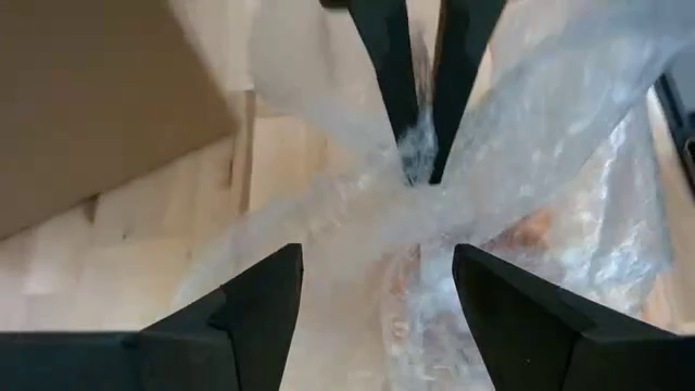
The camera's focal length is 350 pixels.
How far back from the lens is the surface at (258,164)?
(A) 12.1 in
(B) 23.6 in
(A)
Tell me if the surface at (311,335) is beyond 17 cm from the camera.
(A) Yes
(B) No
(A)
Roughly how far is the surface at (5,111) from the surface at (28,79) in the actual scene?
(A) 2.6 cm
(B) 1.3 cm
(A)
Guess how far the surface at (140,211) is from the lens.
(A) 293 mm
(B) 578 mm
(A)
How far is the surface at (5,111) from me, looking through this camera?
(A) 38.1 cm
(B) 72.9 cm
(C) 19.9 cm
(C)
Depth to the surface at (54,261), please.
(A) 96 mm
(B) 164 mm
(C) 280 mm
(C)
